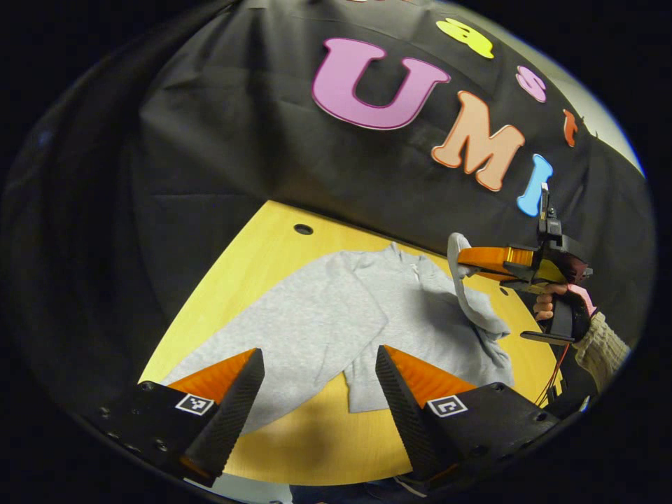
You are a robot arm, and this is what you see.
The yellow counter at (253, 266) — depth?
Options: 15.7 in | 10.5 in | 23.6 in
15.7 in
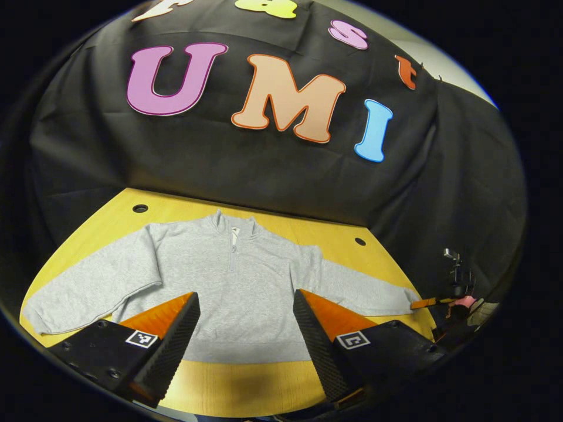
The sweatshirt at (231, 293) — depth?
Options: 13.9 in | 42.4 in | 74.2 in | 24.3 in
13.9 in
